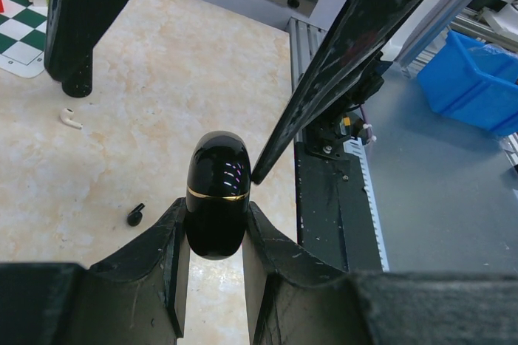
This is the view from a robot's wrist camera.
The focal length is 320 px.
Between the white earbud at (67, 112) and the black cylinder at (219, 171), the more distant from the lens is the white earbud.
